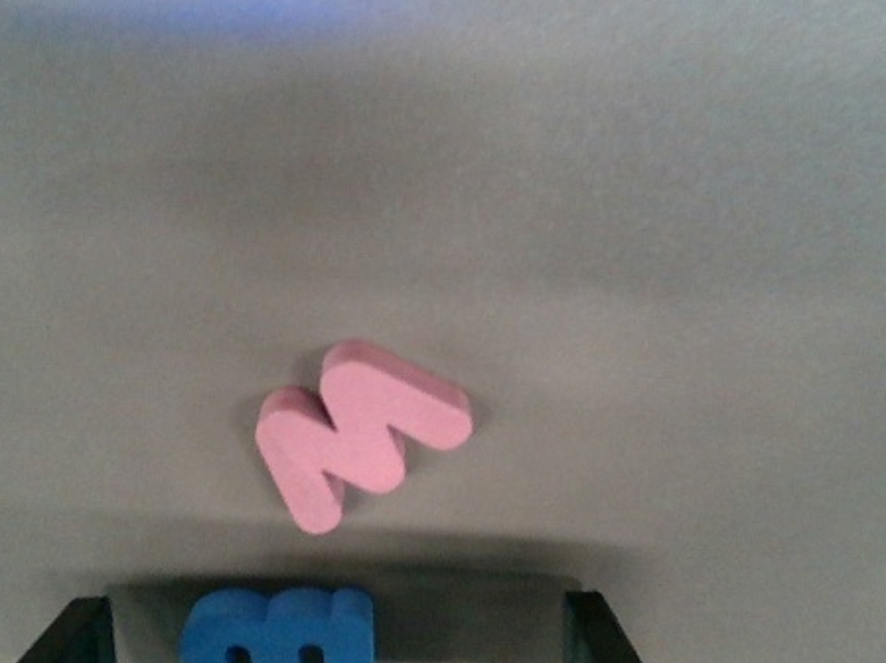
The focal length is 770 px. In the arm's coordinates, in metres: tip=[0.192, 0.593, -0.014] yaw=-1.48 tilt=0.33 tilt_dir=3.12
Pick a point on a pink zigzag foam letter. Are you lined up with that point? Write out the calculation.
Pink zigzag foam letter: pixel (318, 450)
Where the gripper would land: (340, 604)
Gap right in the image ≈ 0.001 m
Gap up in the image ≈ 0.052 m
Image right, in the arm's axes = (cos(yaw), sin(yaw)) = (cos(-1.48), sin(-1.48)) = (0.091, -0.996)
Image up, in the arm's axes = (-sin(yaw), cos(yaw)) = (0.996, 0.091)
Move = gap right × image right + gap up × image up = 0.001 × (0.091, -0.996) + 0.052 × (0.996, 0.091) = (0.052, 0.004) m
Goal = tip + move = (0.192, 0.593) + (0.052, 0.004) = (0.244, 0.597) m
Distance to move = √(0.052² + 0.004²) = 0.052 m
Lined up (within 0.02 m)? 0.052 ≥ 0.02, so no
